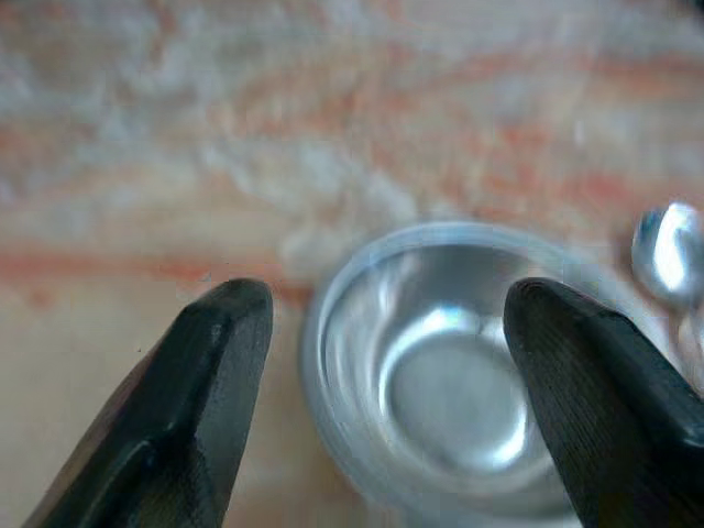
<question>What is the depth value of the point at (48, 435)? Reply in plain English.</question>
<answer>Measured from the camera, the point at (48, 435) is 0.173m away.</answer>
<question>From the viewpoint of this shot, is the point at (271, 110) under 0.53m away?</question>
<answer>yes</answer>
